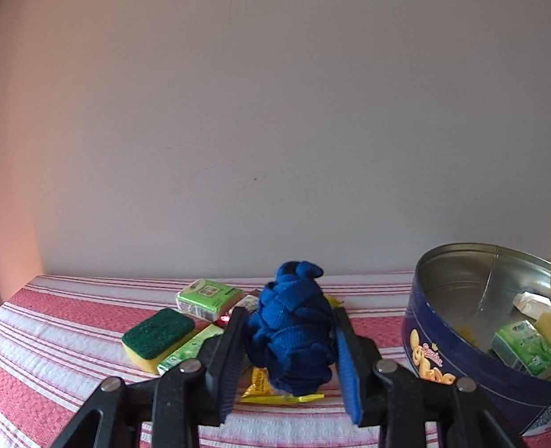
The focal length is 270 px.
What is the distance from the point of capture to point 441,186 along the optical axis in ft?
1.13

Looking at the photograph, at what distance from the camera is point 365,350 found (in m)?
0.08

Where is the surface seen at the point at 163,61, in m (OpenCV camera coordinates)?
(-0.156, -0.226, 0.304)

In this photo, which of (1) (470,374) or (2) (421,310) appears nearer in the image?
(1) (470,374)

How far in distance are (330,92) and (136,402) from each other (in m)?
0.35

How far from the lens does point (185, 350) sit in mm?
205

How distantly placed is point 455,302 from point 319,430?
0.25 meters

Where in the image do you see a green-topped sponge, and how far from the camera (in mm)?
[157,338], 217 mm

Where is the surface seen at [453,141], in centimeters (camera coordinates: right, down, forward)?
(25.5, -12.6, 32.1)

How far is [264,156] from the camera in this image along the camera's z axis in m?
0.34

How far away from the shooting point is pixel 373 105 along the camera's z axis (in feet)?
1.04

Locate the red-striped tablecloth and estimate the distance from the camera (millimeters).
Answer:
(278, 445), 145 millimeters

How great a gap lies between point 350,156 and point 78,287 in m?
0.46

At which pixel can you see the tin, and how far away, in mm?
(438, 342), 167 mm

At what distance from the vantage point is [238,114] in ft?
1.07

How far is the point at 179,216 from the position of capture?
0.37 metres

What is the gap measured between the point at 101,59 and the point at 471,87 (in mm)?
555

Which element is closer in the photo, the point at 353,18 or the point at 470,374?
the point at 470,374

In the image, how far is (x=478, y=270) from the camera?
307mm

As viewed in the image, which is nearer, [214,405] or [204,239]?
[214,405]
